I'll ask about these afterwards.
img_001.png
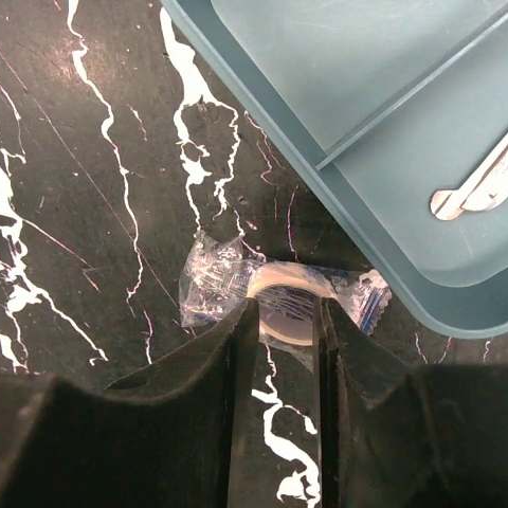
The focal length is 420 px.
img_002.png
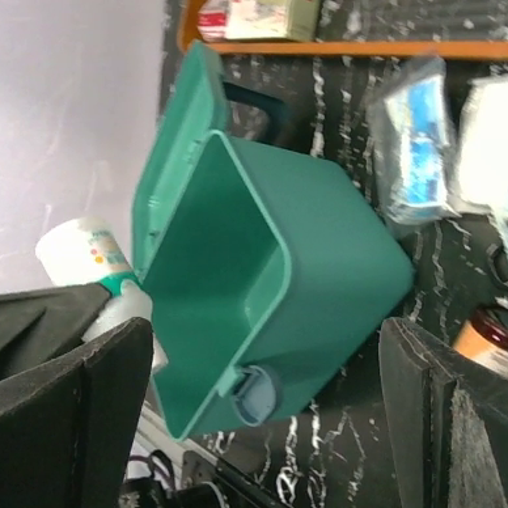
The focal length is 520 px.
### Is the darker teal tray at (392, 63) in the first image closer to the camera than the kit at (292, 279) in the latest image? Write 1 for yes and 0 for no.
1

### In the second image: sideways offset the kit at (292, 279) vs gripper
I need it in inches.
0.4 right

